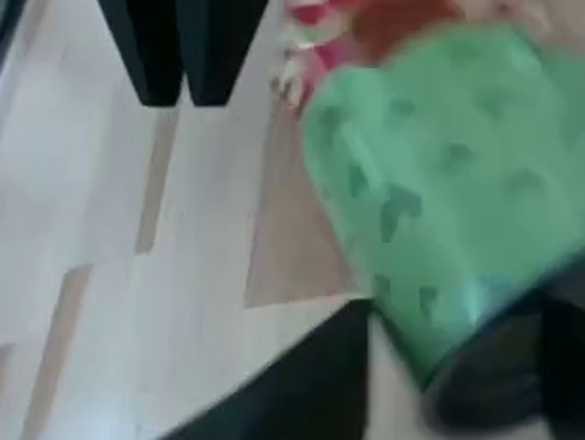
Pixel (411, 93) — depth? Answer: Roughly 4.0 in from the viewpoint.
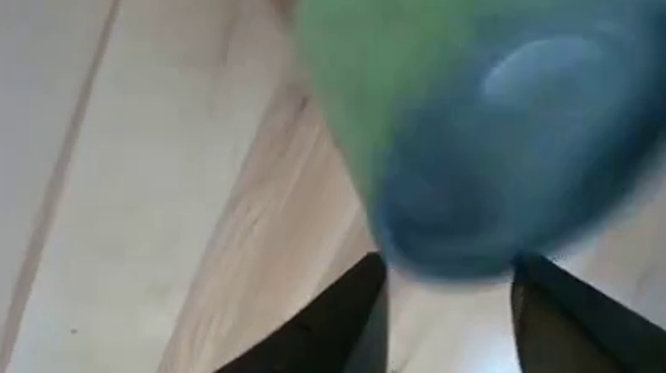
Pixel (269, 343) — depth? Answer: Roughly 2.7 in from the viewpoint.
